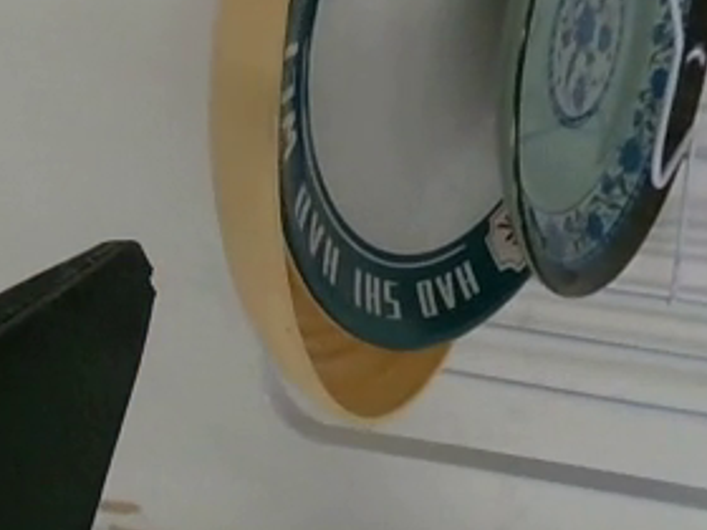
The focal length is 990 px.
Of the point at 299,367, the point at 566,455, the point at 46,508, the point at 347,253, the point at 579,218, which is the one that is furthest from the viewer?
the point at 566,455

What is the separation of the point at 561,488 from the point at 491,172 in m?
0.199

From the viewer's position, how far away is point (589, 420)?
43.8cm

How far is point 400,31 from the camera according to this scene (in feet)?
0.858

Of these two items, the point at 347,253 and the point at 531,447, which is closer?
the point at 347,253

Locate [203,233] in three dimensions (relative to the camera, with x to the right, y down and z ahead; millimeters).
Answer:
(-68, -15, 466)

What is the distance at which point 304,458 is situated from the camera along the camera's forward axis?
50.9 centimetres

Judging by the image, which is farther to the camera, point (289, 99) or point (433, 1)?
point (433, 1)

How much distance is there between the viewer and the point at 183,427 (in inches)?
20.78

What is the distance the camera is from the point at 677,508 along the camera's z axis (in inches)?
17.46

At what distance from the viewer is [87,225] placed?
489 millimetres

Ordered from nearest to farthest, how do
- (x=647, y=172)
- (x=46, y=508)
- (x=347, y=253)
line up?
(x=46, y=508) < (x=347, y=253) < (x=647, y=172)

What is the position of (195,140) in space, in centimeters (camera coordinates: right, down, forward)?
(-6.9, -5.6, 44.3)

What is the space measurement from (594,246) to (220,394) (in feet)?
0.829

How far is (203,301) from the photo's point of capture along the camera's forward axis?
0.484m

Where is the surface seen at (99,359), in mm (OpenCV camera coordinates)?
(-34, 12, 140)

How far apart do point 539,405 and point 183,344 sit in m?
0.177

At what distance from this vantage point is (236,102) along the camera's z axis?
0.198 m

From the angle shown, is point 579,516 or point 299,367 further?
point 579,516

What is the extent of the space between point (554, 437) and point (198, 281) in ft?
0.591

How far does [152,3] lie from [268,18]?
0.803ft

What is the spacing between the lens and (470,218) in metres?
0.318

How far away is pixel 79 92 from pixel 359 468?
0.222 metres
